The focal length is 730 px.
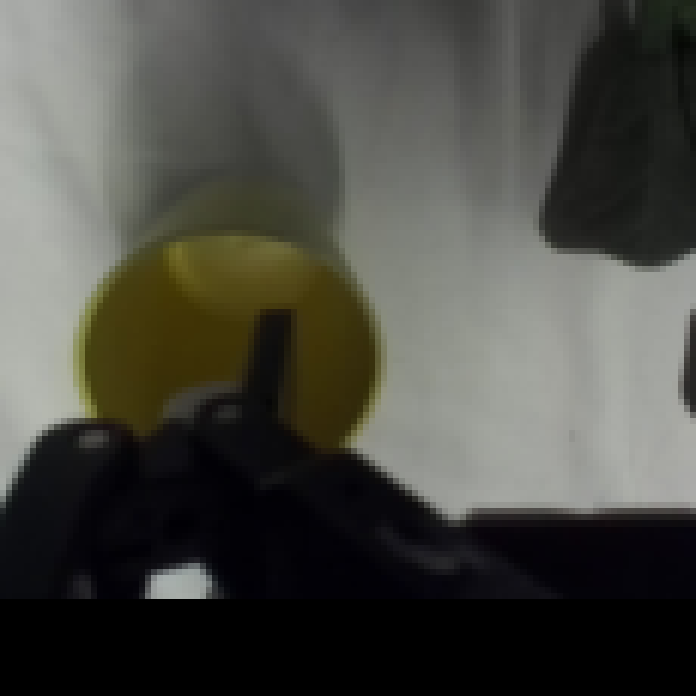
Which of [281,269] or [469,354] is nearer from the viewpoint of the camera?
[281,269]

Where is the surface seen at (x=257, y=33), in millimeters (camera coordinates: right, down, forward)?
(-29, -100, 221)

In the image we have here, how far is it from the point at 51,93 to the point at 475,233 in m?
0.15

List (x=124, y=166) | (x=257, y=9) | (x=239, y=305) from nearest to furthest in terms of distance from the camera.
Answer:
(x=257, y=9), (x=124, y=166), (x=239, y=305)

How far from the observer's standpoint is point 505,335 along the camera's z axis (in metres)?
0.28

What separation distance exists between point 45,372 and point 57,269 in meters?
0.04

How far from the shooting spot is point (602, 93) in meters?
0.22

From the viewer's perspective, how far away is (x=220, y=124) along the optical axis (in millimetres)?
236

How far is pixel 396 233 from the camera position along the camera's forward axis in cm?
25.9

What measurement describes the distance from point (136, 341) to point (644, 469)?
0.22 meters

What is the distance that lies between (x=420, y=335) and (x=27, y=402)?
15.0 centimetres

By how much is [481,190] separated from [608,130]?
0.158 ft

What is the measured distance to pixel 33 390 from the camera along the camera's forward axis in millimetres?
282

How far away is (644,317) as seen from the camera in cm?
28.3

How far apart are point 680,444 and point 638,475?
2.2 cm

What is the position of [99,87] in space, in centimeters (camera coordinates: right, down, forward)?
(-8.0, -8.4, 22.7)

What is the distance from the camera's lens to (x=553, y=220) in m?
0.25

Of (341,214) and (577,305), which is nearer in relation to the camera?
(341,214)

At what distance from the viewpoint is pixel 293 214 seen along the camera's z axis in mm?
221

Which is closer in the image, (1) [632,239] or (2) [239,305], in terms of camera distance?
(1) [632,239]

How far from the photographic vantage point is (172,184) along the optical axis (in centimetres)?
24.5

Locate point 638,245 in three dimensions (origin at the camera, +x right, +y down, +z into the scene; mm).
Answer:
(99, -35, 244)

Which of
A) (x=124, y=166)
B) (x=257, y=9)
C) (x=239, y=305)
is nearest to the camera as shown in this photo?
(x=257, y=9)
